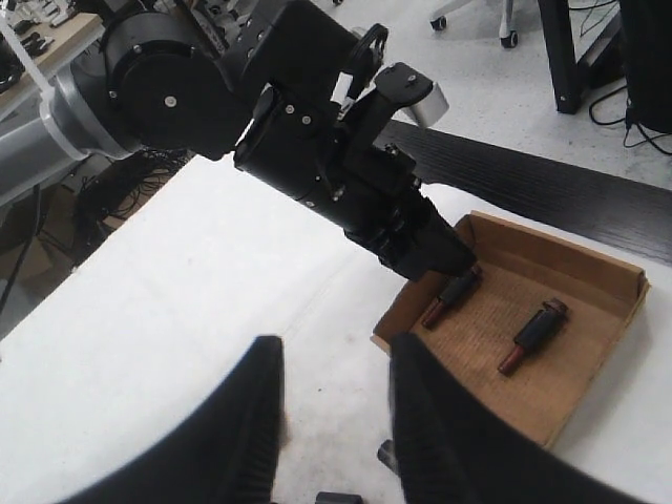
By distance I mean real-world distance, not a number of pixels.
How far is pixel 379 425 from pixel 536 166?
0.299m

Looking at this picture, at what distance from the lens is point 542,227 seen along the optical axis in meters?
0.480

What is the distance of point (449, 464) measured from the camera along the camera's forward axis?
7.0cm

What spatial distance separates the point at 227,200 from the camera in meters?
0.732

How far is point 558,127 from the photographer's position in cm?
151.6

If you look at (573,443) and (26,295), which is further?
(26,295)

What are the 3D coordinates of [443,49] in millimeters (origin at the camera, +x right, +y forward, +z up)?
(418, 2021, 702)

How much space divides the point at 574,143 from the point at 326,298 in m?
1.180

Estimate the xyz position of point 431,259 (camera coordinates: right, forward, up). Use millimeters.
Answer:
(71, 385, -23)

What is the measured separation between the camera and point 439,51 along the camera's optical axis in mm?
2022

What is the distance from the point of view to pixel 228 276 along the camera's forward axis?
0.629 metres

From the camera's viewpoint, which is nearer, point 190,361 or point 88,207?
point 190,361

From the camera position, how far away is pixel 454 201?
1.773ft

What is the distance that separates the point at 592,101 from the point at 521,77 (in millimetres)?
279

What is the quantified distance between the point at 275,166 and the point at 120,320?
0.446 m

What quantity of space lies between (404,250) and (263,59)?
16.2 centimetres

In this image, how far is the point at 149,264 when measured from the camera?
717 mm

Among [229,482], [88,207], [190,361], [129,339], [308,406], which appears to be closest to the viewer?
[229,482]

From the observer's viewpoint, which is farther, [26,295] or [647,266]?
[26,295]

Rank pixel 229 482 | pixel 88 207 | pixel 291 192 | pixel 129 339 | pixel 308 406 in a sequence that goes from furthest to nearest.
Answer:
pixel 88 207 → pixel 129 339 → pixel 308 406 → pixel 291 192 → pixel 229 482

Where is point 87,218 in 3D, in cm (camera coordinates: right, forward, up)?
(-98.2, 203.3, 3.9)

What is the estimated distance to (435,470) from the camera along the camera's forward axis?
0.078m

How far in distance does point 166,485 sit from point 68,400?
0.657 metres
